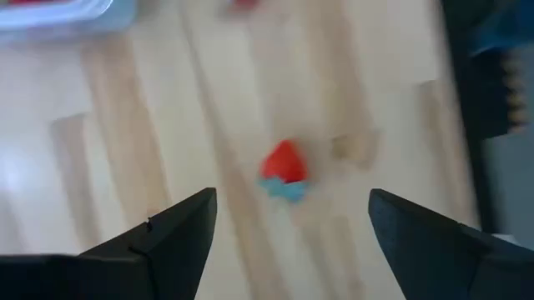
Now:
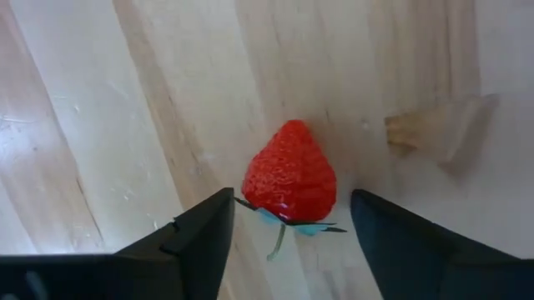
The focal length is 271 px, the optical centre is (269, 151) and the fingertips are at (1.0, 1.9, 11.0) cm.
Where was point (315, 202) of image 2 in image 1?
[296, 174]
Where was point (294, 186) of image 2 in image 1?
[284, 168]
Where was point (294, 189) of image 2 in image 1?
[284, 169]
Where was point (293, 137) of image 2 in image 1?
[283, 147]
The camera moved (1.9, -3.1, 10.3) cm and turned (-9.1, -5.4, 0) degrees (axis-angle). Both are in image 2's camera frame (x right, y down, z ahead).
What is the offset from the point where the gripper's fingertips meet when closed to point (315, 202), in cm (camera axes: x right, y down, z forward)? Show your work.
Match in image 1: (296, 174)
Lens distortion: small
With the camera's turn undone = (296, 174) rotated by (9.1, 5.4, 0) degrees = (322, 131)
Parallax in y = 131 − 202 = -71 px
Pixels from centre = 131 − 151 = -20 px
Depth = (focal length × move down − pixels from centre × move ahead) ÷ parallax = (271 × (-3.1) − (-20) × 10.3) ÷ (-71) = (-840.1 − (-206)) ÷ (-71) = -634.1 ÷ (-71) = 8.9 cm
Right of the camera = (x − centre x) × depth ÷ focal length = (315 − 269) × 8.9 ÷ 271 = 1.5 cm
Down from the camera = (y − centre y) × depth ÷ focal length = (202 − 151) × 8.9 ÷ 271 = 1.7 cm
Offset = (right, down, depth) − fingertips = (1.5, 1.7, 8.9) − (1.0, 1.9, 11.0) = (0.5, -0.2, -2.1) cm
Would closing now pinch that exact spot? yes
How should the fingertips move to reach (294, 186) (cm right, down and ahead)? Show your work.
Match in image 1: (284, 168)
Lens distortion: small
With the camera's turn undone = (284, 168) rotated by (9.1, 5.4, 0) degrees = (310, 125)
Parallax in y = 125 − 186 = -61 px
Pixels from centre = 125 − 151 = -26 px
Depth = (focal length × move down − pixels from centre × move ahead) ÷ parallax = (271 × (-3.1) − (-26) × 10.3) ÷ (-61) = (-840.1 − (-267.8)) ÷ (-61) = -572.3 ÷ (-61) = 9.4 cm
Right of the camera = (x − centre x) × depth ÷ focal length = (294 − 269) × 9.4 ÷ 271 = 0.9 cm
Down from the camera = (y − centre y) × depth ÷ focal length = (186 − 151) × 9.4 ÷ 271 = 1.2 cm
Offset = (right, down, depth) − fingertips = (0.9, 1.2, 9.4) − (1.0, 1.9, 11.0) = (-0.1, -0.7, -1.6) cm
Would closing now pinch that exact spot? maybe
